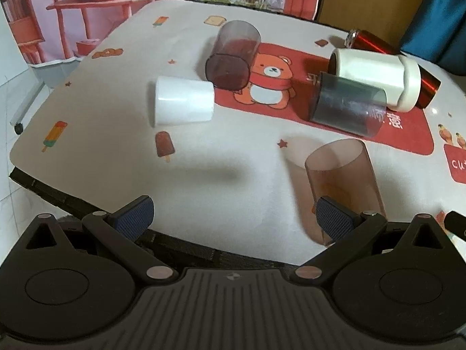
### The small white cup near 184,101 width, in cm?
In reality, the small white cup near 184,101 is 6.5 cm wide.

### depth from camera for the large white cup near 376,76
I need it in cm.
The estimated depth of the large white cup near 376,76 from the camera is 30.1 cm.

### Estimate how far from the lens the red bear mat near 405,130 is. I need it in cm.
The range from the camera to the red bear mat near 405,130 is 32.9 cm.

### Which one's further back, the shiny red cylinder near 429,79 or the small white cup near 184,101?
Of the shiny red cylinder near 429,79 and the small white cup near 184,101, the one sitting further away is the shiny red cylinder.

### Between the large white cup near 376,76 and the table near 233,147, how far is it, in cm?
Straight-line distance, the table near 233,147 to the large white cup near 376,76: 21.9 cm.

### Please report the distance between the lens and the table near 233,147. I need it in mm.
The table near 233,147 is at a depth of 287 mm.

